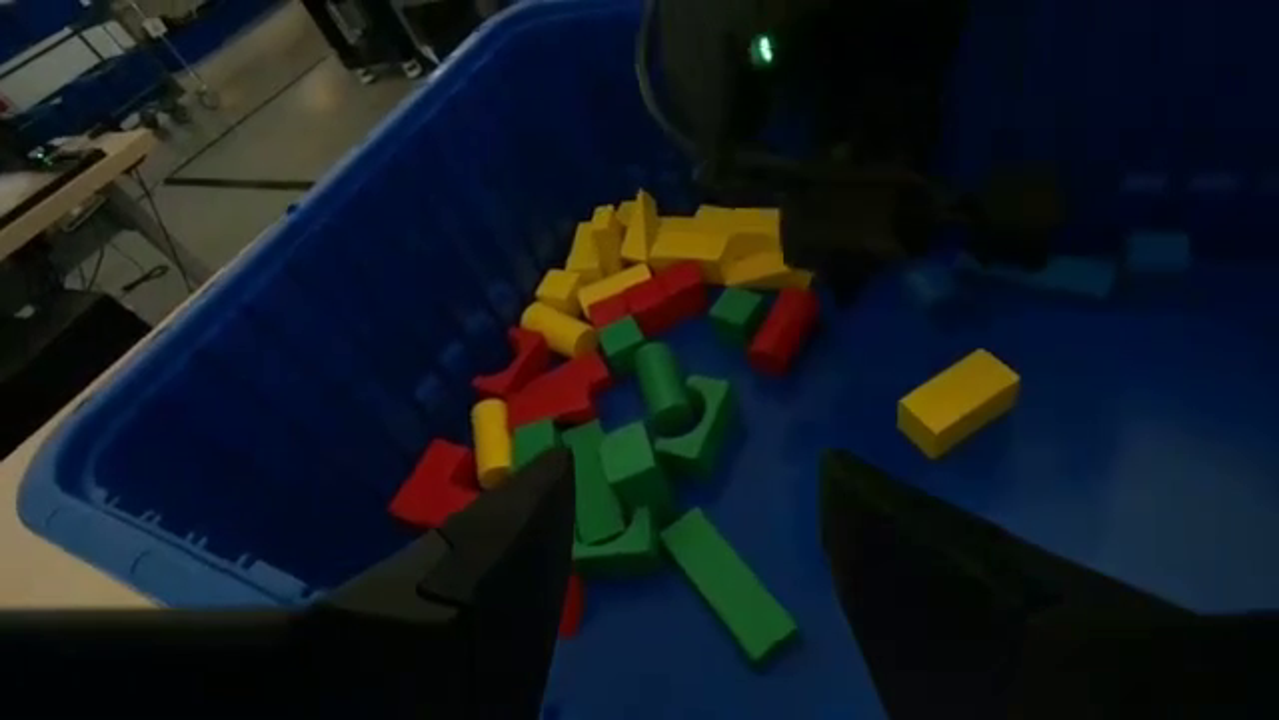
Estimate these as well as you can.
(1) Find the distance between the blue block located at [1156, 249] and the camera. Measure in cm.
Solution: 39.2 cm.
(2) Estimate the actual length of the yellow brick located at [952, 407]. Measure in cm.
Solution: 7.0 cm.
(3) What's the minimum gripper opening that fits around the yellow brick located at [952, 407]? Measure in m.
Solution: 0.038 m.
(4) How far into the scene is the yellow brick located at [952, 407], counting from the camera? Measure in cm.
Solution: 37.4 cm.
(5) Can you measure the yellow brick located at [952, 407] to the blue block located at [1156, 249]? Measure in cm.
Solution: 16.6 cm.
